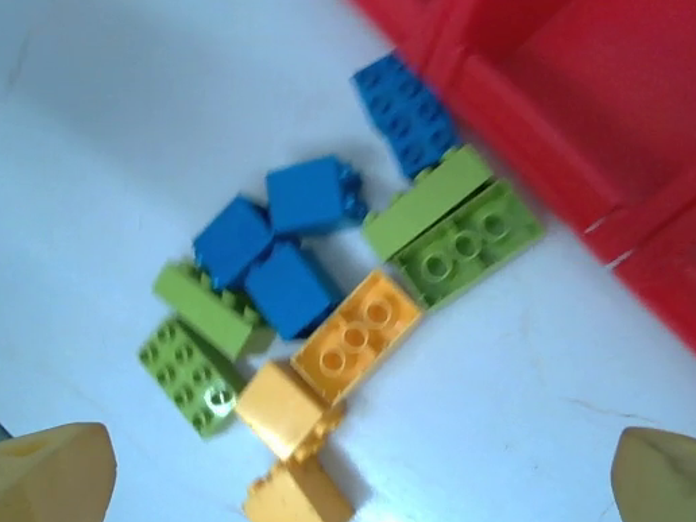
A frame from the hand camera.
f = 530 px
<question>If this photo were rotated 90 degrees counterclockwise, would the lime brick located at (463, 173) be above or below the yellow-orange lego located at (347, 348)?</question>
<answer>Above</answer>
<question>If a robot used the yellow-orange lego located at (347, 348)'s position as its estimate of where the lime brick located at (463, 173) is, which way would that estimate be off in the image, right or left?</question>
<answer>Left</answer>
<question>If someone looks at a mirrored copy of this photo, which side, right or left, should they search for the red tray located at (619, 66)?</question>
<answer>Left</answer>
<question>Tearing strips off a print of this image starting at its top, which of the yellow-orange lego located at (347, 348) or the lime brick located at (463, 173) is torn away first?</question>
<answer>The lime brick</answer>
